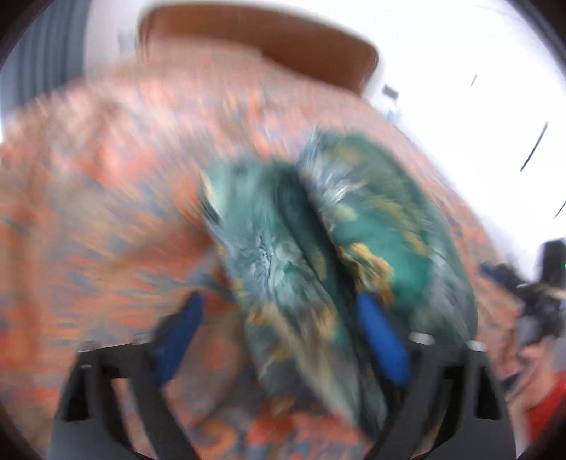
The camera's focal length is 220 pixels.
Give the pixel coordinates of the orange patterned bedspread.
106,195
